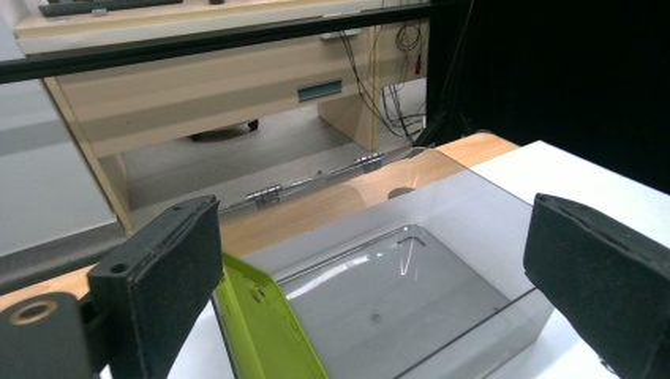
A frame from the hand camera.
- what is distance of the spot at pixel (x=493, y=319) to the camera
Round it.
- 18 cm
- How far into the scene is the green phone case at (x=269, y=327), counting from the camera? Round it.
- 25 cm
- camera to the spot at pixel (x=209, y=330) distance pls
Round it.
- 29 cm
- So how far away from us is the spot at pixel (x=101, y=33) in this picture? Round it.
- 97 cm
- In this image, is the spot at pixel (x=389, y=112) over 290 cm away from the camera?
- no
